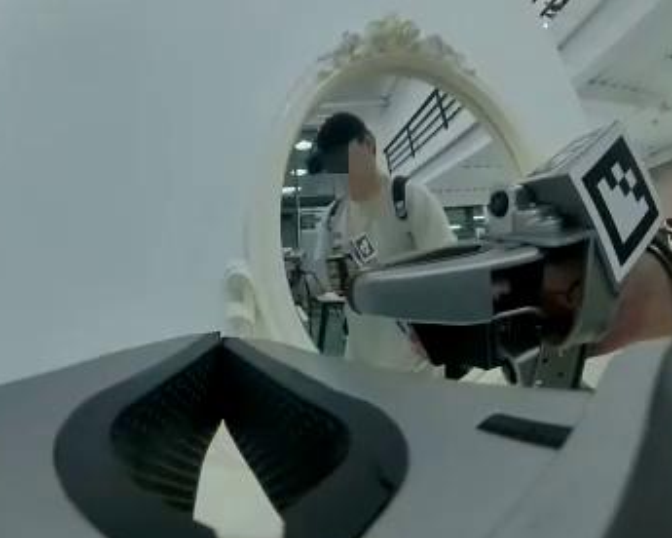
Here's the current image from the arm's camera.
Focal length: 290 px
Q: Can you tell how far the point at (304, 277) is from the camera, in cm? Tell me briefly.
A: Depth: 47.0 centimetres.
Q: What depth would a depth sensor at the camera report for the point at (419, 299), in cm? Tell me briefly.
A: Close to 16.7 centimetres.
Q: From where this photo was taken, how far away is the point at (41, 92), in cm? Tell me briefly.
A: 36.3 centimetres from the camera.
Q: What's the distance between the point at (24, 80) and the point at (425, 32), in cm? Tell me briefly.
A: Straight line: 95.2 centimetres.
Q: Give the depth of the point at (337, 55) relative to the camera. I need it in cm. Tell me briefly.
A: Somewhere near 43.4 centimetres.
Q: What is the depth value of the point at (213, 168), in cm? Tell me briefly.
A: Somewhere near 44.6 centimetres.
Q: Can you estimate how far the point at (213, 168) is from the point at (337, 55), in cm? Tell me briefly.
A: roughly 29.9 centimetres
